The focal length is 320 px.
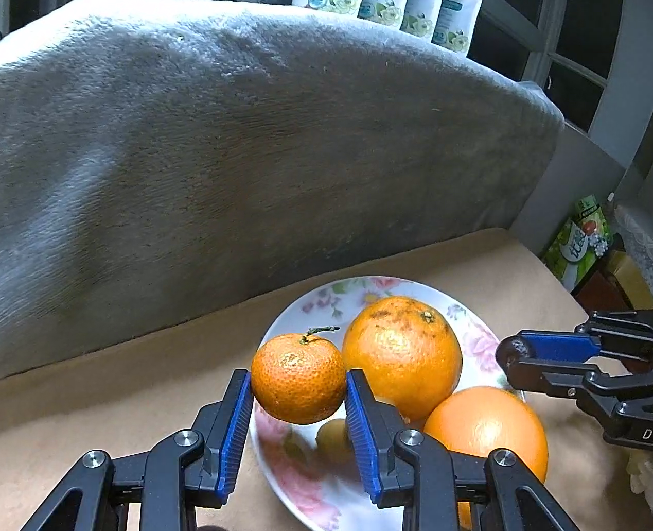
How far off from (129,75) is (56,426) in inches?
7.55

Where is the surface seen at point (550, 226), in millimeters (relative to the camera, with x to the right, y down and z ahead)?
(465, -92, 533)

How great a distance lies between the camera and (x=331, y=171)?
0.168 meters

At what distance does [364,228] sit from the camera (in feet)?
0.728

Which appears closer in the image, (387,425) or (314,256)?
(387,425)

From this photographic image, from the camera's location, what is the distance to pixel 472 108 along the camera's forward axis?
19.6 centimetres

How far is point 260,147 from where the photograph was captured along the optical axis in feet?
0.434

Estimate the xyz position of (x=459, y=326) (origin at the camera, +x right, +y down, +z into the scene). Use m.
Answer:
(0.097, 0.042, 0.212)

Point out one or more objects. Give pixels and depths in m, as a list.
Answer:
- small stemmed mandarin [299, 378]: 0.100 m
- tan cloth [48, 417]: 0.119 m
- grey blanket [203, 160]: 0.118 m
- flowered plate [305, 485]: 0.122 m

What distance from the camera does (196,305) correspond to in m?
0.169

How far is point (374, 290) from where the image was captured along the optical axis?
0.715 ft

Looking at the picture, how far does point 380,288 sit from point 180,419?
6.10 inches

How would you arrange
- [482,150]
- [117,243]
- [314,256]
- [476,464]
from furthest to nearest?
1. [482,150]
2. [314,256]
3. [117,243]
4. [476,464]

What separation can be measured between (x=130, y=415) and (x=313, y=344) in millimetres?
125

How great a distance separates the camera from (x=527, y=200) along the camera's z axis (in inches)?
14.08

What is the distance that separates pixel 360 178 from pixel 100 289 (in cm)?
15.4

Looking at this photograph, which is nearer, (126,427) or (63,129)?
(63,129)

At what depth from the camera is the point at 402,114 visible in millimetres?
169
